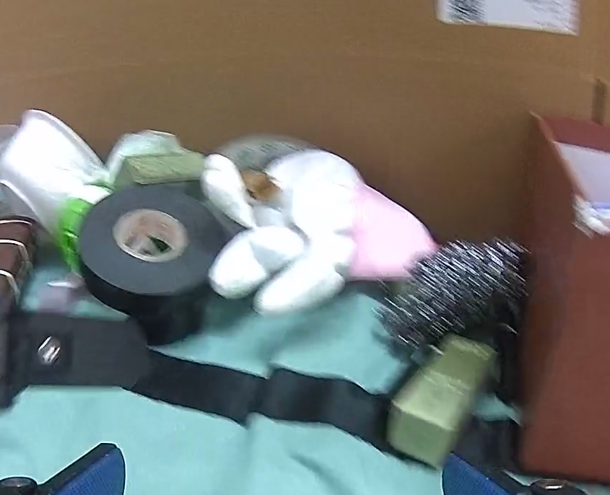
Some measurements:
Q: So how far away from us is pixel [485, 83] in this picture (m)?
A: 0.301 meters
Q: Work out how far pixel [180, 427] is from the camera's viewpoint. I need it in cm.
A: 21.4 centimeters
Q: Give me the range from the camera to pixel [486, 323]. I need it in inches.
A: 10.1 inches
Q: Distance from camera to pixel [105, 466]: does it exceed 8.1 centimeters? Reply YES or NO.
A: YES
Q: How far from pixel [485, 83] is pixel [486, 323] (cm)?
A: 14.5 centimeters
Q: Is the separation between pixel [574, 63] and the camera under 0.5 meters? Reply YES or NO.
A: YES
